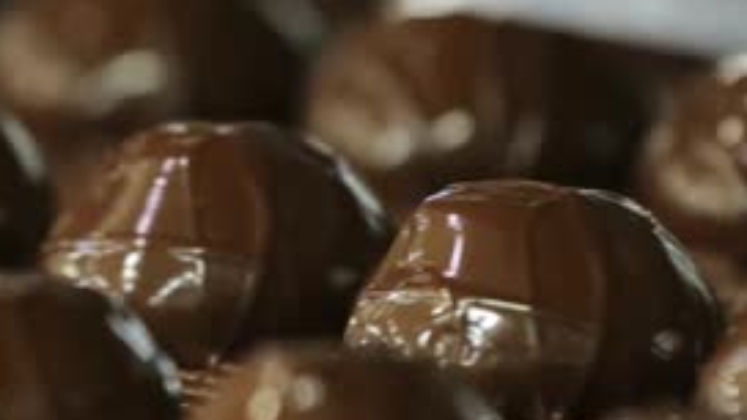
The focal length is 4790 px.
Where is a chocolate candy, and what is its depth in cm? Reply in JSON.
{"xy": [542, 300], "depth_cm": 41.6}
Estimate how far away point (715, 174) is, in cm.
48.8
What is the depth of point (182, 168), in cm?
43.9
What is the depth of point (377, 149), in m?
0.53
